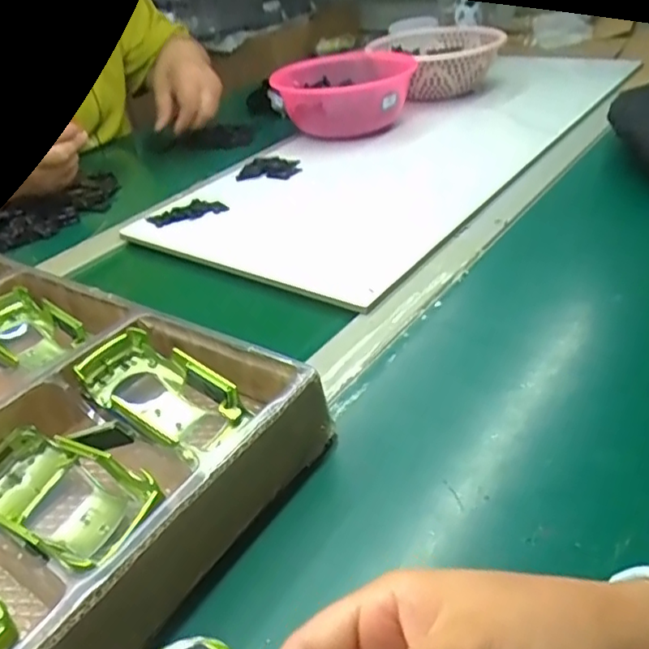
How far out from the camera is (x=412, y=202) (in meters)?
0.605

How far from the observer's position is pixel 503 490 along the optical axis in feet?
1.094

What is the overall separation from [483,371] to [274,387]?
0.476ft

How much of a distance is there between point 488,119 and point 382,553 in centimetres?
63.1

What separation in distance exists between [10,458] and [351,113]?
55.8 cm

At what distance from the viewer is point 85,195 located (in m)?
0.747

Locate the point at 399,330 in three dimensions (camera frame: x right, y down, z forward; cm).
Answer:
(5.6, 0.5, 46.1)

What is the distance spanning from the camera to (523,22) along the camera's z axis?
1100mm

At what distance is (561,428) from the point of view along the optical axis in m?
0.592

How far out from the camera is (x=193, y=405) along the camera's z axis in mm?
399

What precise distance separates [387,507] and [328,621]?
0.142m

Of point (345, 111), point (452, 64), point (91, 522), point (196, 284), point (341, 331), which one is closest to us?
point (91, 522)

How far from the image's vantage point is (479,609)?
6.99 inches

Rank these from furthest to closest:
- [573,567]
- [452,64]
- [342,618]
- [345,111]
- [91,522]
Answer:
[452,64] → [345,111] → [91,522] → [573,567] → [342,618]

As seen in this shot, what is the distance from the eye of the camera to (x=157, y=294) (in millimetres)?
633

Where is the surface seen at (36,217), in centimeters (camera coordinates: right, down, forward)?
(-32.9, -12.3, 70.0)

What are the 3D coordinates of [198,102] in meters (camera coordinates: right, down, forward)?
(-0.159, -0.279, 0.771)

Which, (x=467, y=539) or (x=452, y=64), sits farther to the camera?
(x=452, y=64)

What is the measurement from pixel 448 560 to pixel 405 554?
21 millimetres

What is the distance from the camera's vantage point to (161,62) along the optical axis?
80.4 cm

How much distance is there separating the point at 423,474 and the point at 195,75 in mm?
613

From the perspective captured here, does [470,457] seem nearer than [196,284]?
Yes

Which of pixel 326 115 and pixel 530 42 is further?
pixel 530 42
